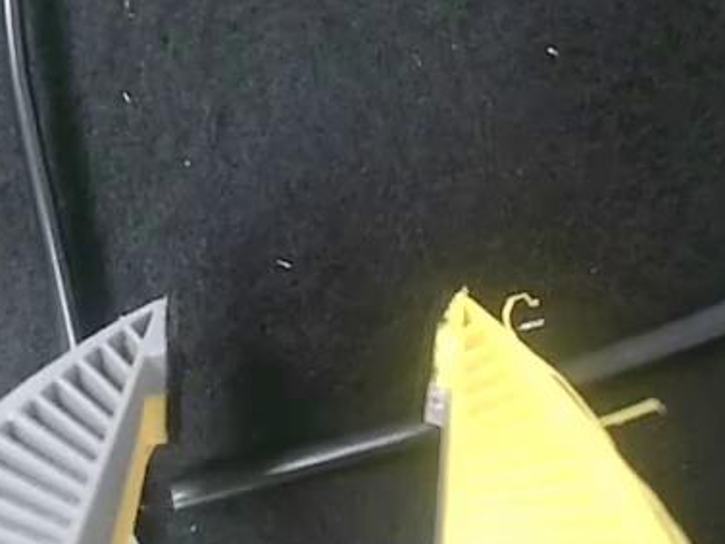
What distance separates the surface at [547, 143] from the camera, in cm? ~13.7 centimetres.
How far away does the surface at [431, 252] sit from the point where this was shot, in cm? ~13.7 centimetres.
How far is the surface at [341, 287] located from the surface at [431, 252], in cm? ~1.5 centimetres.
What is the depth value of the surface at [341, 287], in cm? ~13.6 centimetres.
